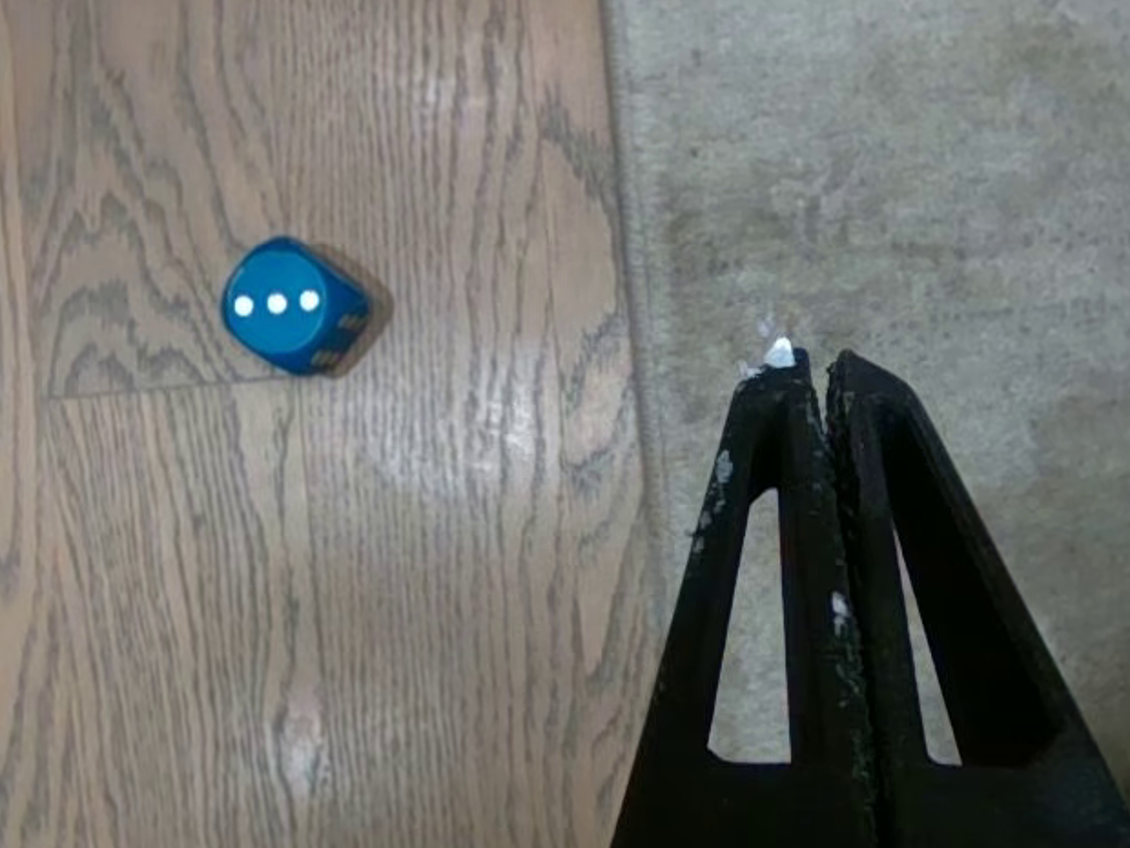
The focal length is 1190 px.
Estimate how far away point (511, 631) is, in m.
0.570
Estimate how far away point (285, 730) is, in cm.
57.3
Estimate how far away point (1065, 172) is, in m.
0.560
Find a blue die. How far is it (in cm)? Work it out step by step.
Pixel: (292, 303)
Endpoints: (258, 355), (327, 263)
Size in the image = √((327 − 258)² + (355 − 263)²) = 115 px
True size ≈ 5.1 cm
Distance = focal length × true size / size in the image = 1190 × 5.1 / 115 = 52.8 cm
